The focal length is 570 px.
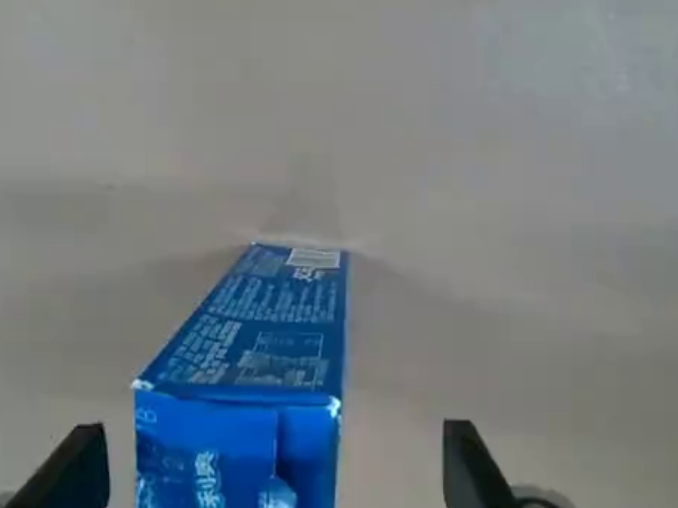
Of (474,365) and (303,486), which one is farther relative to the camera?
(474,365)

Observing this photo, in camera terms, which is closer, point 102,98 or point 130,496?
point 102,98

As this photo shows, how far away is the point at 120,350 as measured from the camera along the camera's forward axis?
322 mm

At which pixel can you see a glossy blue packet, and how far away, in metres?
[237, 473], 0.143 metres

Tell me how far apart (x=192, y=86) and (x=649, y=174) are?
9.57 inches

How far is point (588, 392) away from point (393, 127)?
18.5 cm

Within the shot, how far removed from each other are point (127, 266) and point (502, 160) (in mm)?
210

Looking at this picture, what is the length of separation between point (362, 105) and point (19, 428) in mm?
272

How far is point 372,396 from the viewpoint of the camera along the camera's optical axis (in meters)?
0.330

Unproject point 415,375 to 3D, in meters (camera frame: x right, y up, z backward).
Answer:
(0.043, -0.068, -0.328)

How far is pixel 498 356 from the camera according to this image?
1.069 ft

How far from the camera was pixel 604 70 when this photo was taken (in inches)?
11.48

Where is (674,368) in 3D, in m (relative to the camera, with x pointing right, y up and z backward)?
(0.186, -0.063, -0.329)

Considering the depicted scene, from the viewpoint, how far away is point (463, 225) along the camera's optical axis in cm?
30.8

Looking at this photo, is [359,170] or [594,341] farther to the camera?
[594,341]

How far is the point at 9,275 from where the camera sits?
1.019ft

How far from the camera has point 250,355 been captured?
0.551 ft

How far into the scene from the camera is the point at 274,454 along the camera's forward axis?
0.468 ft
